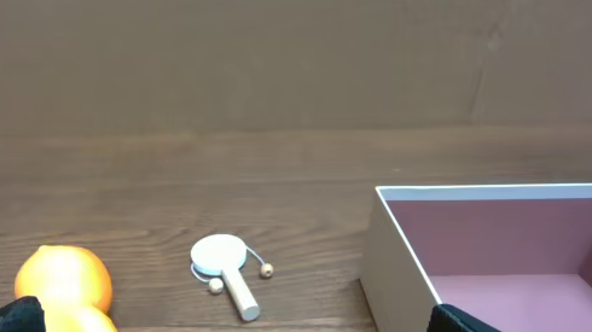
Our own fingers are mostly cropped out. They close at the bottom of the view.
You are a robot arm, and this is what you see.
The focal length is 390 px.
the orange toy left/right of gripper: left
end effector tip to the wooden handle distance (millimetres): 212
